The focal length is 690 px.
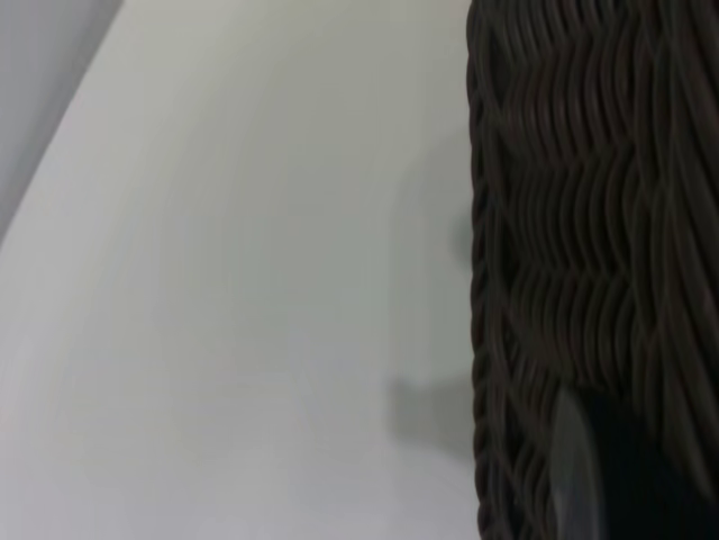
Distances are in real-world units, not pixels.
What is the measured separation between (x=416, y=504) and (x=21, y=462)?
0.20 meters

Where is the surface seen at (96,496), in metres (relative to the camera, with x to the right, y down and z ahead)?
(-0.130, 0.105, 0.334)

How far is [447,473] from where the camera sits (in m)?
0.29

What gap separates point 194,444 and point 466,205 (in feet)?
0.54

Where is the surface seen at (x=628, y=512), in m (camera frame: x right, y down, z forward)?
(0.032, 0.029, 0.086)

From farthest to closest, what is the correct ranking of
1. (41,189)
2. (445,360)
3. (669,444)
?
(41,189)
(445,360)
(669,444)

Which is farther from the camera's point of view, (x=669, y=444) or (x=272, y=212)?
(x=272, y=212)

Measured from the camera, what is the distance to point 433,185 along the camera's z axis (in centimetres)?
28.8

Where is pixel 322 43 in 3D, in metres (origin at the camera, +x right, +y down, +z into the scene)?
(-0.019, -0.103, 0.302)

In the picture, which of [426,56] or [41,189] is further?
[41,189]

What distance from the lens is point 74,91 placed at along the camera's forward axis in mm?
336

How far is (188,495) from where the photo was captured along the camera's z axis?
1.052 feet

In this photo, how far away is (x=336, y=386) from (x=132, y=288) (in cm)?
11.1

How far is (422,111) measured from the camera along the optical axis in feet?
0.95

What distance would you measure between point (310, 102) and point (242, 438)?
0.503ft

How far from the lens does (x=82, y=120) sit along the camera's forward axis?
13.21 inches

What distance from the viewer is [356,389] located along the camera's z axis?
0.978ft

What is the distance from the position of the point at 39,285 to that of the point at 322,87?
0.564 ft

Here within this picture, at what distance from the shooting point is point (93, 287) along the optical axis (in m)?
0.34

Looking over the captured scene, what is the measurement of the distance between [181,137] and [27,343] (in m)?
0.13

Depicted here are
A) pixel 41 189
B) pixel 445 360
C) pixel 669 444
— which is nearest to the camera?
pixel 669 444

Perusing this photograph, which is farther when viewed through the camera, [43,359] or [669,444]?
[43,359]

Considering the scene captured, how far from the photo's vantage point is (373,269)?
29.5cm
